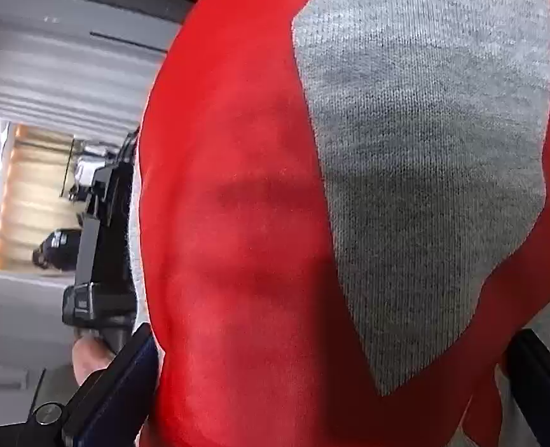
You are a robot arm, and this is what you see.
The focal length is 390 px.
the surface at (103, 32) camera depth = 256.6cm.
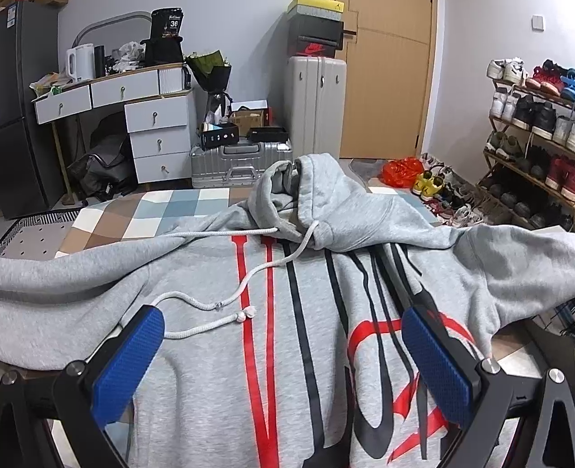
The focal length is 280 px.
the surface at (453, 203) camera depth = 133.1cm.
